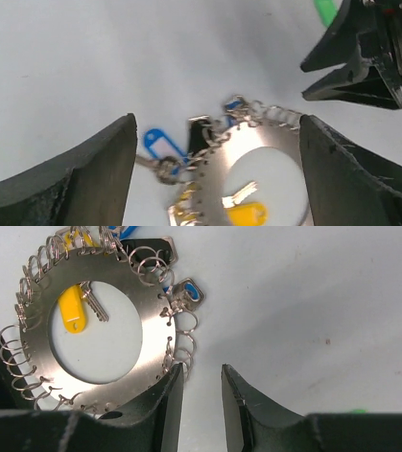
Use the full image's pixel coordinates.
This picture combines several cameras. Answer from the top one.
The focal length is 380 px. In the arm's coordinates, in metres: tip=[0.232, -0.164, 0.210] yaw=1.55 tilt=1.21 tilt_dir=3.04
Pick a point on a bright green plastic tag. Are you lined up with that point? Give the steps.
Bright green plastic tag: at (325, 8)
Where the gripper would land, going straight down: (172, 169)
Error right in the picture ≈ 0.164 m
Error up in the picture ≈ 0.180 m
Picture right, in the arm's axes = (cos(yaw), sin(yaw)) = (cos(1.55), sin(1.55)) = (0.021, 1.000)
Picture up, in the arm's axes = (-sin(yaw), cos(yaw)) = (-1.000, 0.021)
Move = error right × picture right + error up × picture up = 0.164 × (0.021, 1.000) + 0.180 × (-1.000, 0.021) = (-0.177, 0.168) m
Goal = tip + move = (0.232, -0.164) + (-0.177, 0.168) = (0.055, 0.004) m
Distance to move = √((-0.177)² + 0.168²) = 0.244 m
Lined up (within 0.02 m)? 0.244 ≥ 0.02, so no
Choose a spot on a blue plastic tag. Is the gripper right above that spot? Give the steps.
Blue plastic tag: at (162, 142)
Where the gripper would land, going straight down: (172, 169)
Error right in the picture ≈ -0.010 m
Error up in the picture ≈ 0.025 m
Picture right, in the arm's axes = (cos(yaw), sin(yaw)) = (cos(1.55), sin(1.55)) = (0.021, 1.000)
Picture up, in the arm's axes = (-sin(yaw), cos(yaw)) = (-1.000, 0.021)
Move = error right × picture right + error up × picture up = -0.010 × (0.021, 1.000) + 0.025 × (-1.000, 0.021) = (-0.025, -0.009) m
Goal = tip + move = (0.232, -0.164) + (-0.025, -0.009) = (0.207, -0.173) m
Distance to move = √((-0.025)² + (-0.009)²) = 0.027 m
Lined up (within 0.02 m)? 0.027 ≥ 0.02, so no
